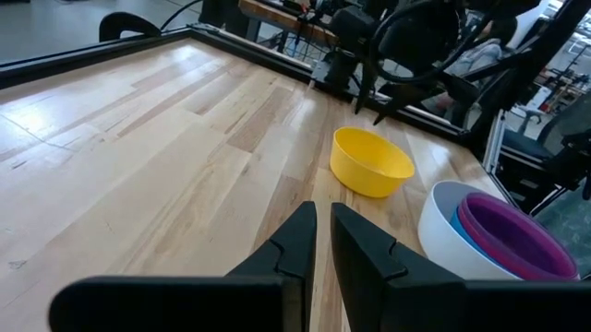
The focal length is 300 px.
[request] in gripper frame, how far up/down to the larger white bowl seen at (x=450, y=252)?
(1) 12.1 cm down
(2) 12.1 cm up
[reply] (1) 12.1 cm down
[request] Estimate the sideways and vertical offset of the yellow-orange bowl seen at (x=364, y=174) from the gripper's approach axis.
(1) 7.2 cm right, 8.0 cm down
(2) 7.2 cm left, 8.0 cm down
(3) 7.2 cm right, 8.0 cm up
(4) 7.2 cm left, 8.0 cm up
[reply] (1) 7.2 cm right, 8.0 cm down
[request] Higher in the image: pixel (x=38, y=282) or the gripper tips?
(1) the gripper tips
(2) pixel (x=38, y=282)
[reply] (1) the gripper tips
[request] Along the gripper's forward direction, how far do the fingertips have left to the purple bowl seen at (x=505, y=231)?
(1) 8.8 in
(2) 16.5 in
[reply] (1) 8.8 in
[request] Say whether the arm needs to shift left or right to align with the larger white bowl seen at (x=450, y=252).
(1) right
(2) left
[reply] (1) right
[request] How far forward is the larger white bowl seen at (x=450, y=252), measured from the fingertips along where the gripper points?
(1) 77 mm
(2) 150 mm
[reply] (2) 150 mm
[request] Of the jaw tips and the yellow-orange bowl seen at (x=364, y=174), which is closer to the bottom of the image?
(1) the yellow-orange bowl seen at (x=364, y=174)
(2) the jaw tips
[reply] (2) the jaw tips
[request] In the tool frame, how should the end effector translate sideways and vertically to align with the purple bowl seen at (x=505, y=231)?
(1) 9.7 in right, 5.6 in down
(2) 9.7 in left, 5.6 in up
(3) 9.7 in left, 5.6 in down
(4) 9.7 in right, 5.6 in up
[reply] (1) 9.7 in right, 5.6 in down
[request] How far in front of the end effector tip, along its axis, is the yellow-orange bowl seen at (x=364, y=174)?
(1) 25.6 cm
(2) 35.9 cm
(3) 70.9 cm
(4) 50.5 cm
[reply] (1) 25.6 cm
